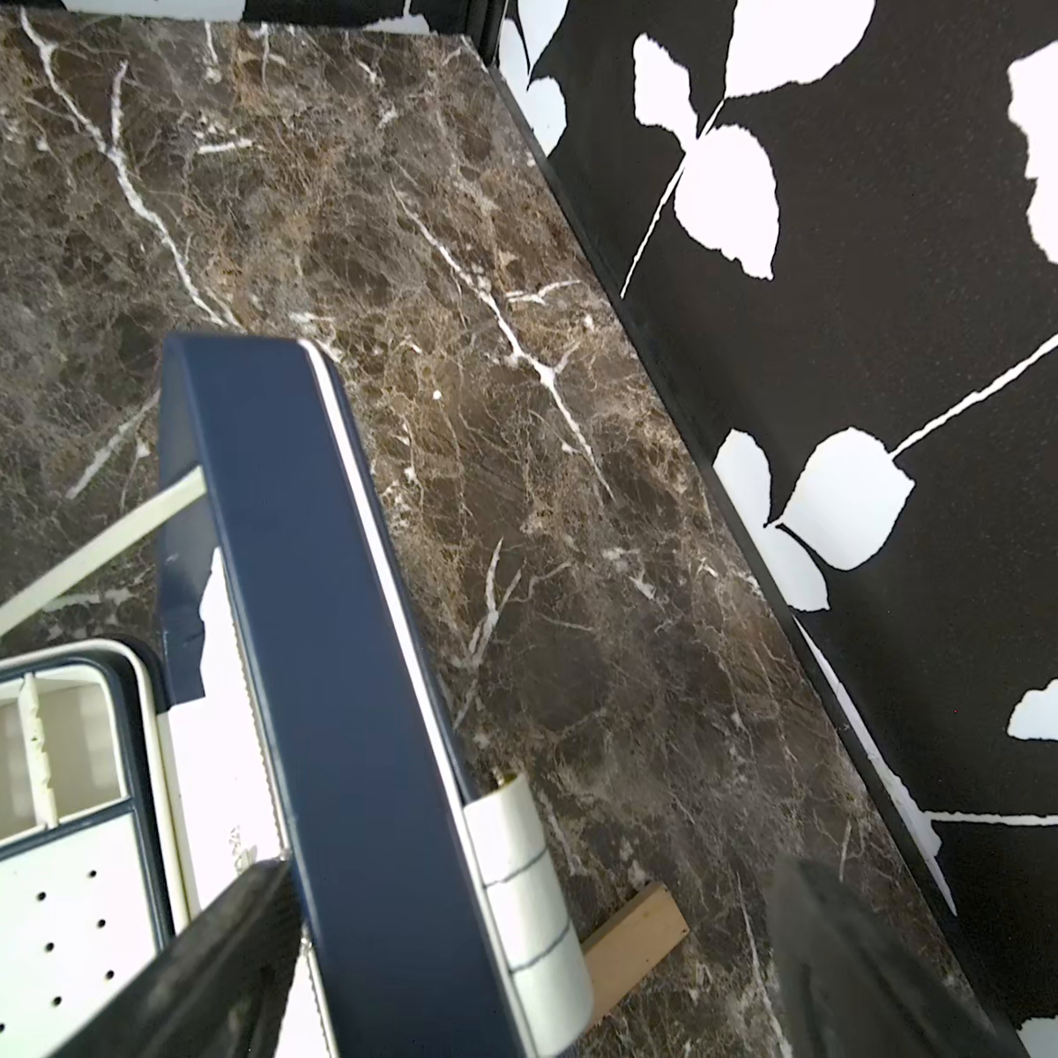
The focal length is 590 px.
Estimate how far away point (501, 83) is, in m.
0.557
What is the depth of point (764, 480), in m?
0.412
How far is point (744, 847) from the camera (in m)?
0.338
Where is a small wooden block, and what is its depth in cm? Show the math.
Location: (644, 931)
Endpoints: (600, 928), (645, 974)
Size in pixels = √((645 − 600)² + (974 − 928)²) = 64 px
True size ≈ 3.0 cm
Distance = focal length × true size / size in pixels = 590 × 3.0 / 64 = 27.7 cm
